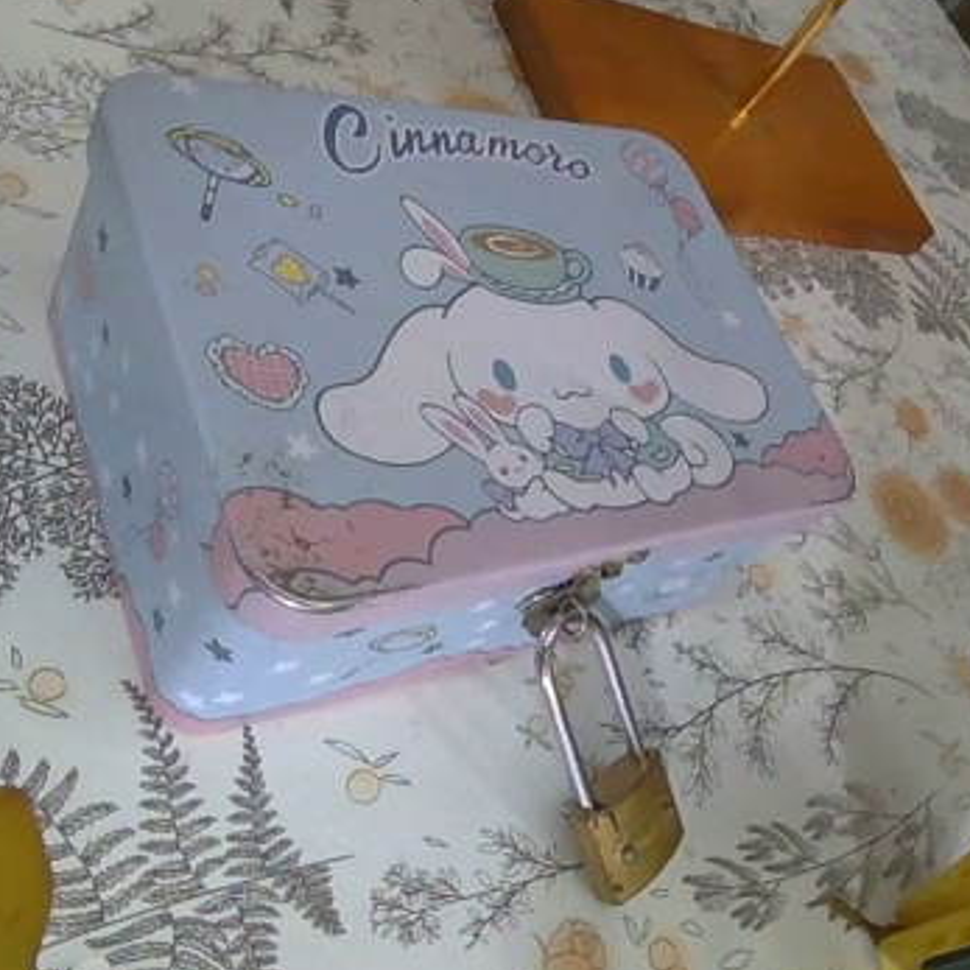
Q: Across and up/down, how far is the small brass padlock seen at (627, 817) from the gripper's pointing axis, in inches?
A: It's 0.5 inches to the right and 5.0 inches down.
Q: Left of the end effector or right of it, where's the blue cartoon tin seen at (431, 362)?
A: Left, I think.
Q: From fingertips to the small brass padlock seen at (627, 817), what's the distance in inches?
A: Around 7.1 inches, I'd say.
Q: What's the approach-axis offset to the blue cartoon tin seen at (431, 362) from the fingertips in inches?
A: Roughly 5.8 inches.
